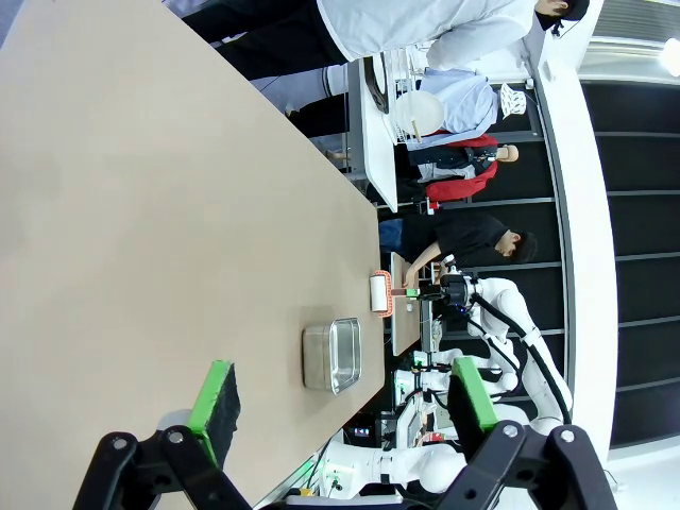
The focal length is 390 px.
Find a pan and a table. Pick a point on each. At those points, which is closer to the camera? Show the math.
Pan: pixel (332, 356), depth ≈ 60.4 cm
Table: pixel (139, 213), depth ≈ 31.8 cm
Depths: 31.8 < 60.4
Closer to the camera: table
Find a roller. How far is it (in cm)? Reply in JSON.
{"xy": [379, 294], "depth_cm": 111.8}
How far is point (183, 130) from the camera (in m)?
0.377
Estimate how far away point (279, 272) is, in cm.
58.2
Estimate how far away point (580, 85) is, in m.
4.076
